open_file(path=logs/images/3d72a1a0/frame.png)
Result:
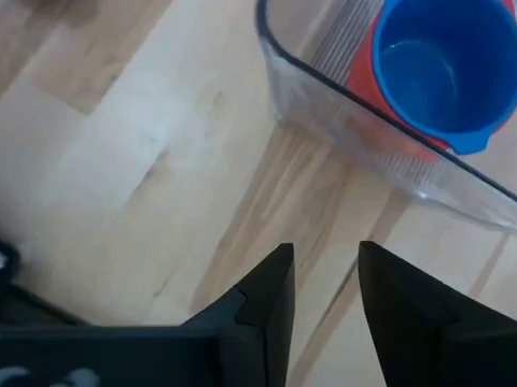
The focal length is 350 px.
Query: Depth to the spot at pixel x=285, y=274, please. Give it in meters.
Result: 0.080 meters
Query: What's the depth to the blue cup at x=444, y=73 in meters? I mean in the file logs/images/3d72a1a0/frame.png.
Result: 0.206 meters
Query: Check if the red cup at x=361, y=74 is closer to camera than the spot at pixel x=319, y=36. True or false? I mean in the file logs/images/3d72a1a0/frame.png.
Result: true
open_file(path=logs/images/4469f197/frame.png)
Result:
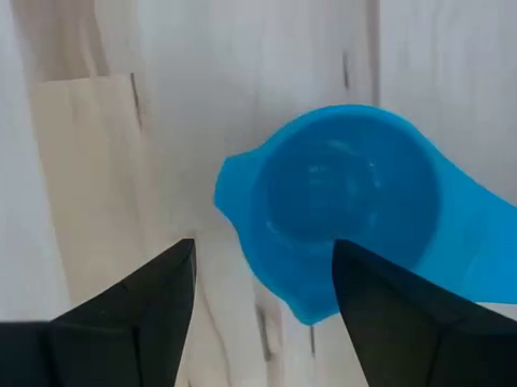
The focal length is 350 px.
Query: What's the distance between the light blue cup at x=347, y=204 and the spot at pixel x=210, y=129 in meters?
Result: 0.061 meters
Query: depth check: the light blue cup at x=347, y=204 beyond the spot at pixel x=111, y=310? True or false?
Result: true
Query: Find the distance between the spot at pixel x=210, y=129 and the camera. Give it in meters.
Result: 0.135 meters
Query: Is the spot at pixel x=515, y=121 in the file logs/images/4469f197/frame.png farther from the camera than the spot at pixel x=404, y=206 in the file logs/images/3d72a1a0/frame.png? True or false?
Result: false
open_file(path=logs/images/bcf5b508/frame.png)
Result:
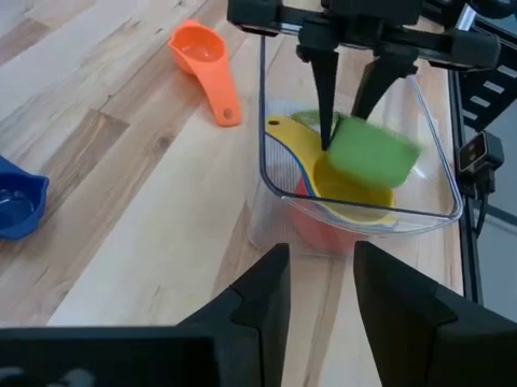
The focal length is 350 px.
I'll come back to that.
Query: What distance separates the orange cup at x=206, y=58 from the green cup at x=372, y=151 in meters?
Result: 0.250 meters
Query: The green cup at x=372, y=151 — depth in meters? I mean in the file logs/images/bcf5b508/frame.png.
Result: 0.248 meters
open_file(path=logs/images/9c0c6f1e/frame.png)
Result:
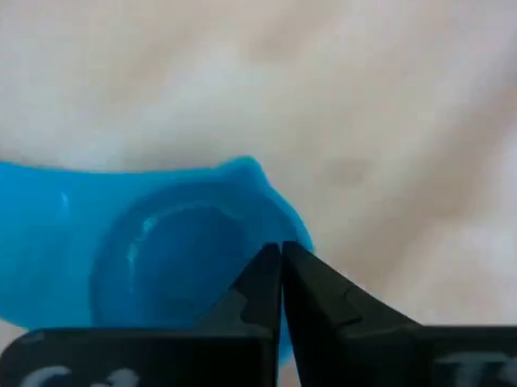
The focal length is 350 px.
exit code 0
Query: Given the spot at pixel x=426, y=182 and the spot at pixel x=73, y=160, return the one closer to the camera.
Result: the spot at pixel x=73, y=160
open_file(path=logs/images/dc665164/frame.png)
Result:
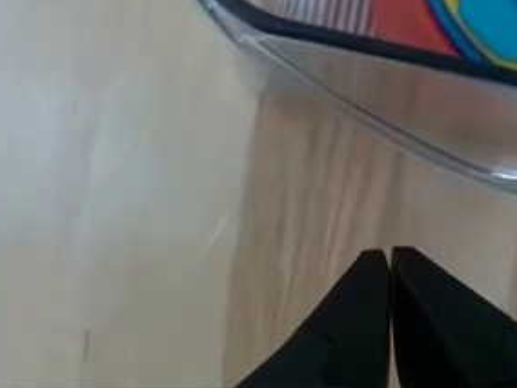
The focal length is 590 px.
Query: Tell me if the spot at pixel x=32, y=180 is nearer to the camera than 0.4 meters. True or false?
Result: true
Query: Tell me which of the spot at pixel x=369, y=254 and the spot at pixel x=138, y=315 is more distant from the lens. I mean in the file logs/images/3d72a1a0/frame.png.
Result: the spot at pixel x=138, y=315
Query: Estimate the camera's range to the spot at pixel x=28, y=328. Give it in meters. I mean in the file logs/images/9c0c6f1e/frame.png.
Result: 0.111 meters
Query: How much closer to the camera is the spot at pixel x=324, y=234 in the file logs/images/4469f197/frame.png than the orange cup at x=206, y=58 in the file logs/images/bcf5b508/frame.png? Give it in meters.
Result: 0.267 meters
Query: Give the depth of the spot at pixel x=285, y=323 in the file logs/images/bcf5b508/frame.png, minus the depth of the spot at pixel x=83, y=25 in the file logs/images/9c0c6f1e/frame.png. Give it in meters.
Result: -0.027 meters
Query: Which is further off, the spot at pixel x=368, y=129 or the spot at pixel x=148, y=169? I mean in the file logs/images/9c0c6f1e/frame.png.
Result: the spot at pixel x=368, y=129
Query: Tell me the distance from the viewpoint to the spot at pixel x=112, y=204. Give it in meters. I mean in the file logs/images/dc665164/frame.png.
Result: 0.177 meters
